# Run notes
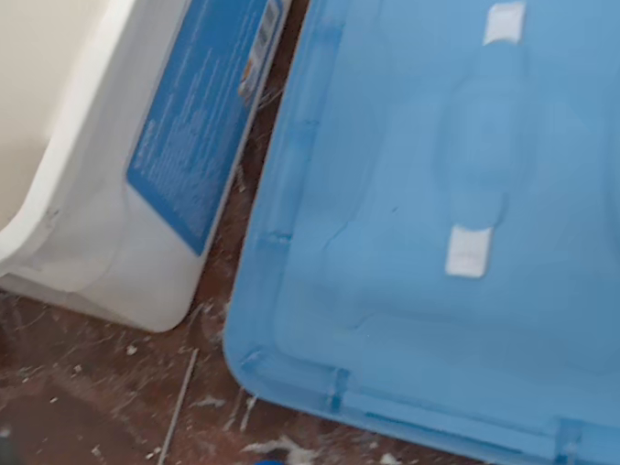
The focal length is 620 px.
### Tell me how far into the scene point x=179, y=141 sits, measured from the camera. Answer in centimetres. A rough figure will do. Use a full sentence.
The distance between the lens and point x=179, y=141 is 34cm.

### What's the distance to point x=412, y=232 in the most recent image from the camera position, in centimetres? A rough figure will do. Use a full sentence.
Seen from the camera, point x=412, y=232 in the most recent image lies at a depth of 36cm.

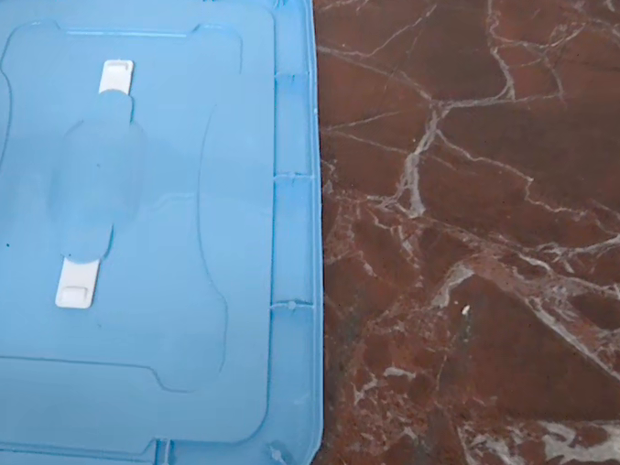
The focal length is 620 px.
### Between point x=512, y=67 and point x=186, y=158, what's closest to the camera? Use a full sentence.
Looking at point x=512, y=67 and point x=186, y=158, what sits nearer the lens is point x=186, y=158.

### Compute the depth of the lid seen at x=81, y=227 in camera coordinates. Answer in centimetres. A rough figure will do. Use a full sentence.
The range from the camera to the lid seen at x=81, y=227 is 32cm.

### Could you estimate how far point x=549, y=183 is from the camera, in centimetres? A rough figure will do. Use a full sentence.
The camera sees point x=549, y=183 at a depth of 38cm.

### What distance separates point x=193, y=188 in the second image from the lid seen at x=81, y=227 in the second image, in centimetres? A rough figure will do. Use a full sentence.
Measured in 3D, the distance from point x=193, y=188 in the second image to the lid seen at x=81, y=227 in the second image is 7cm.

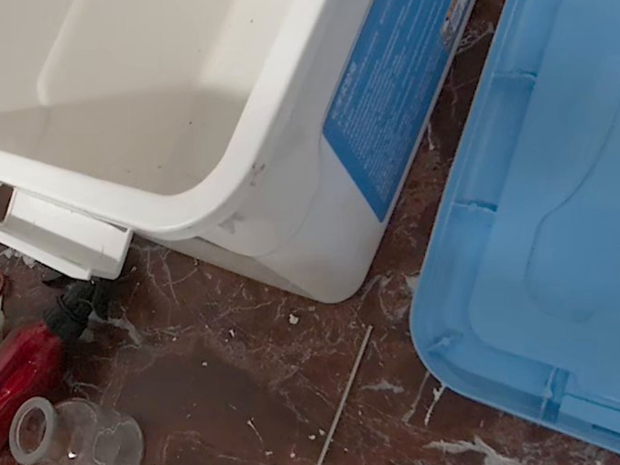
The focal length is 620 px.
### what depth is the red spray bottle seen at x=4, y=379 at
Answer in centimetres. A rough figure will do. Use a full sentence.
The picture puts the red spray bottle seen at x=4, y=379 at a depth of 40cm.

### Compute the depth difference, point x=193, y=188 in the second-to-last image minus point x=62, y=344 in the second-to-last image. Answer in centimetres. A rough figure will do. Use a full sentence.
From the viewpoint, point x=193, y=188 in the second-to-last image is farther than point x=62, y=344 in the second-to-last image by approximately 6cm.

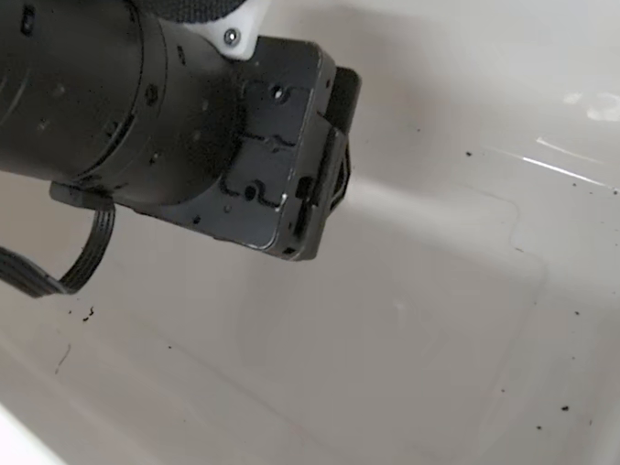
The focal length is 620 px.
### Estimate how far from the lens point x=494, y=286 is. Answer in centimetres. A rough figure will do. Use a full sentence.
Point x=494, y=286 has a depth from the camera of 30cm.

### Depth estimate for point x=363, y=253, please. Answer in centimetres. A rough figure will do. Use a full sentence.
Point x=363, y=253 has a depth from the camera of 32cm.

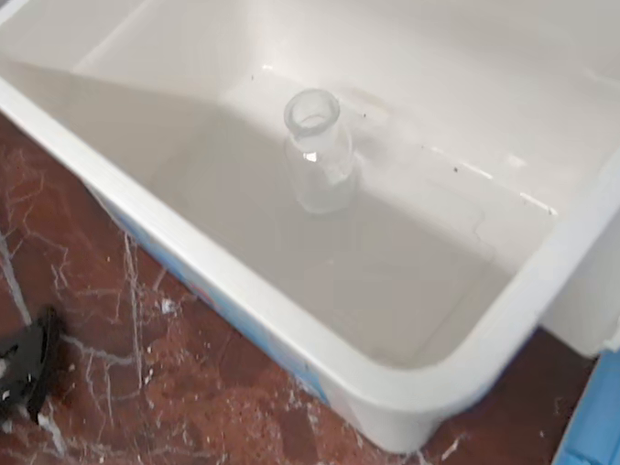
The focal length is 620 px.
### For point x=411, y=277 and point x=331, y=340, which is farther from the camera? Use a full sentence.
Comparing point x=331, y=340 and point x=411, y=277, the more distant object is point x=411, y=277.

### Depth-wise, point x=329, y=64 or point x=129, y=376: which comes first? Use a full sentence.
Looking at point x=329, y=64 and point x=129, y=376, what sits nearer the lens is point x=129, y=376.

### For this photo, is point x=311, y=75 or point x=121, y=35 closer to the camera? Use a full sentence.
Comparing how far point x=311, y=75 and point x=121, y=35 are from the camera, the nearer is point x=121, y=35.

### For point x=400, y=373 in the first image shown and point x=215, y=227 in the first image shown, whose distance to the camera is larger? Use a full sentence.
Ranking point x=400, y=373 in the first image shown and point x=215, y=227 in the first image shown by depth, the farther comes out as point x=215, y=227 in the first image shown.

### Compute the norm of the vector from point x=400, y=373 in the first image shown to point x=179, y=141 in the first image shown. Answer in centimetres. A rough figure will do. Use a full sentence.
The vector from point x=400, y=373 in the first image shown to point x=179, y=141 in the first image shown has a length of 17cm.

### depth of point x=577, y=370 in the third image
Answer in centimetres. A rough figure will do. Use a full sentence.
The distance between the lens and point x=577, y=370 in the third image is 31cm.

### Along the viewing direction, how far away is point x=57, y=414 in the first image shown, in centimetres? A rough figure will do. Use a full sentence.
Seen from the camera, point x=57, y=414 in the first image shown lies at a depth of 39cm.

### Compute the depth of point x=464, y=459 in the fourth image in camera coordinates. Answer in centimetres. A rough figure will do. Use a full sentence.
The z-distance from the camera to point x=464, y=459 in the fourth image is 27cm.

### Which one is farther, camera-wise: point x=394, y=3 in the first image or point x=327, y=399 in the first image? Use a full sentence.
Seen from the camera, of point x=394, y=3 in the first image and point x=327, y=399 in the first image the further one is point x=394, y=3 in the first image.

